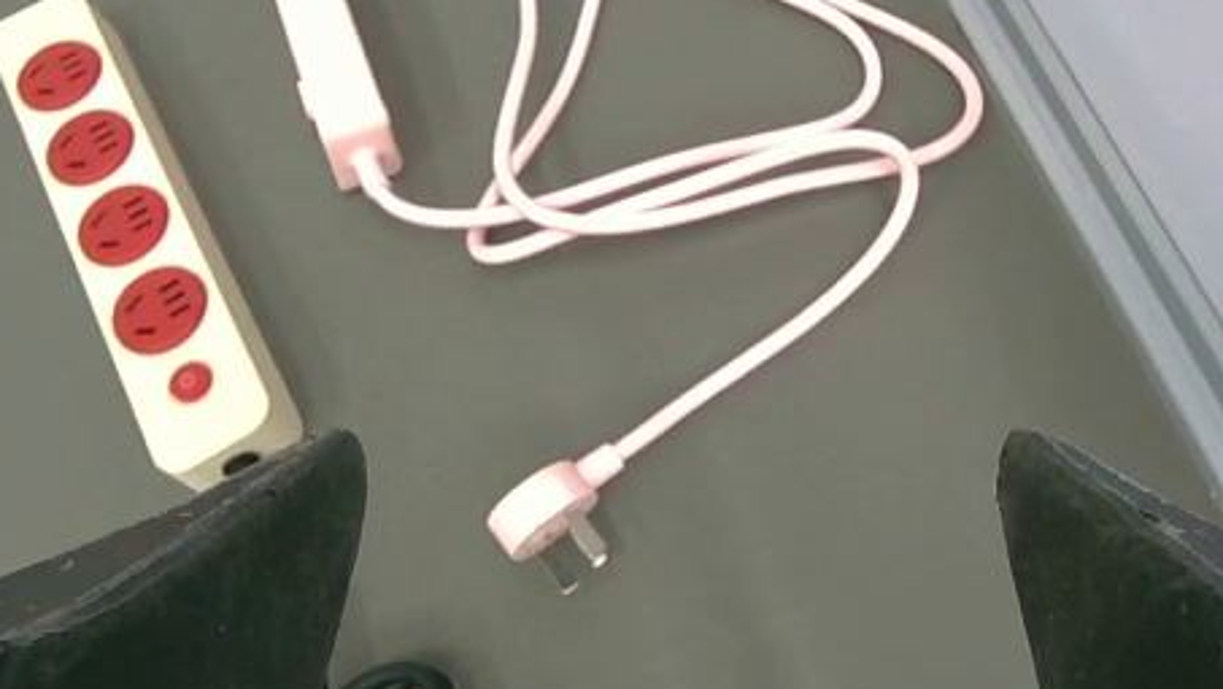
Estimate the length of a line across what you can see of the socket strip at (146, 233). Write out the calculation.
Physical size ≈ 5.0 cm
Edges: (76, 267), (198, 209)
Size in pixels = √((198 - 76)² + (267 - 209)²) = 135 px
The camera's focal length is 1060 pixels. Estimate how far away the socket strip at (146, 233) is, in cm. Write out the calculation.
Distance from the camera = focal length × physical size / size in pixels = 1060 × 5.0 / 135 = 39.3 cm
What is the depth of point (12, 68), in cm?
45.9
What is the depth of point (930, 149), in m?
0.43
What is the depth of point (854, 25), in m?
0.46
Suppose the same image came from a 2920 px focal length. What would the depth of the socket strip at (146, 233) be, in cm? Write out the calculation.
Distance from the camera = focal length × physical size / size in pixels = 2920 × 5.0 / 135 = 108.1 cm
